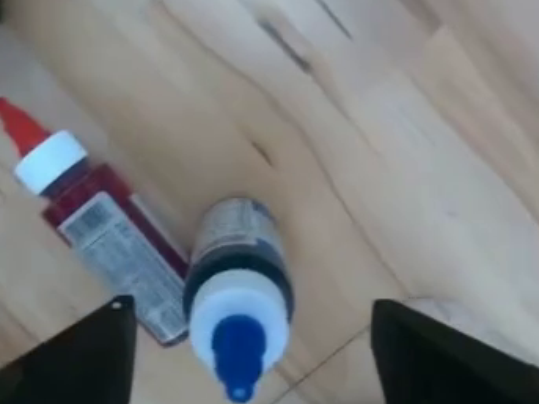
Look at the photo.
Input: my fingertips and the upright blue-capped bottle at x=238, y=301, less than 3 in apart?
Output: Yes.
